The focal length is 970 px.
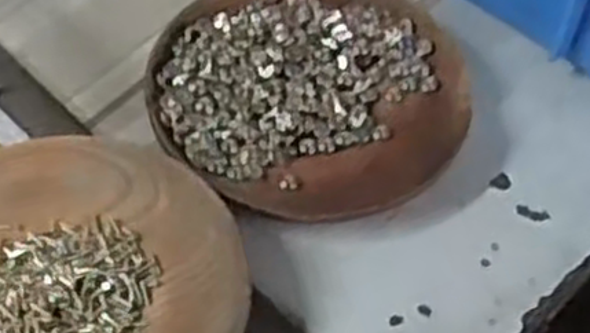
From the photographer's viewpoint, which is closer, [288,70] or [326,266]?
[326,266]

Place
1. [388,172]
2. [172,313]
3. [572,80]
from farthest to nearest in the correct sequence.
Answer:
[572,80]
[388,172]
[172,313]

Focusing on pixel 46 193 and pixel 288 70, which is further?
pixel 288 70

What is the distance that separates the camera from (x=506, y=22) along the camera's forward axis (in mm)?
399

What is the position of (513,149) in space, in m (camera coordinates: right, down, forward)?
(0.081, -0.006, 0.366)

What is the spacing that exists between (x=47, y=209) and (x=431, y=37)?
0.524 feet

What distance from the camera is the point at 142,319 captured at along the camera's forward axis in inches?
11.91

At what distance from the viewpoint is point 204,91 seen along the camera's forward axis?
13.69 inches

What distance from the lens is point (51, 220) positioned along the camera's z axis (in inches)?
12.65

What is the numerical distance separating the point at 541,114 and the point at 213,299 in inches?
6.06

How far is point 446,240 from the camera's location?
1.116ft

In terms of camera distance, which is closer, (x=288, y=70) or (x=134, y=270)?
(x=134, y=270)

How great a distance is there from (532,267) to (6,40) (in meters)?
0.220

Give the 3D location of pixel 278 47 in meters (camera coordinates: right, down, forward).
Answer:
(-0.006, -0.045, 0.366)

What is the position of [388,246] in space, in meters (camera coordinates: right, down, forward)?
(0.032, 0.028, 0.336)

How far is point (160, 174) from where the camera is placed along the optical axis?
12.97 inches

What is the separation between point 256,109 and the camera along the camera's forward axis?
0.351 m

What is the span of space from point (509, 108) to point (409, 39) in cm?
4.7

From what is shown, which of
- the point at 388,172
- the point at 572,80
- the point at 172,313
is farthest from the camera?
the point at 572,80

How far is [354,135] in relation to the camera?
356 millimetres

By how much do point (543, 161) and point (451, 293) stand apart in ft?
0.223

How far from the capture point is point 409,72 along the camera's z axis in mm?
371
